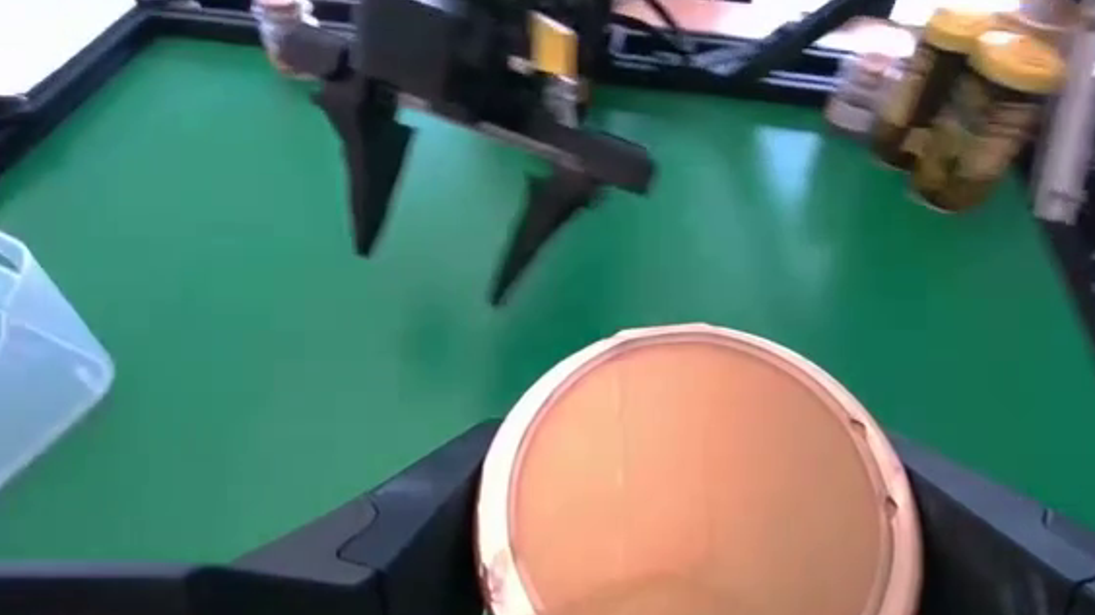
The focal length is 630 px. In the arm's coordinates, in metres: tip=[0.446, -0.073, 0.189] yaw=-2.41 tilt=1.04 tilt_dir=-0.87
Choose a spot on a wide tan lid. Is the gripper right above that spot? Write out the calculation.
Wide tan lid: at (694, 503)
Where the gripper would land: (679, 453)
Gap right in the image: about -0.001 m
Gap up in the image: about -0.016 m
Image right, in the arm's axes = (cos(yaw), sin(yaw)) = (cos(-2.41), sin(-2.41)) = (-0.744, -0.668)
Image up, in the arm's axes = (-sin(yaw), cos(yaw)) = (0.668, -0.744)
Move = gap right * image right + gap up * image up = -0.001 * (-0.744, -0.668) + (-0.016) * (0.668, -0.744) = (-0.010, 0.013) m
New position = tip + move = (0.446, -0.073) + (-0.010, 0.013) = (0.436, -0.060) m
Distance to move = sqrt((-0.010)^2 + 0.013^2) = 0.016 m
Lined up (within 0.02 m)? 0.016 < 0.02, so yes
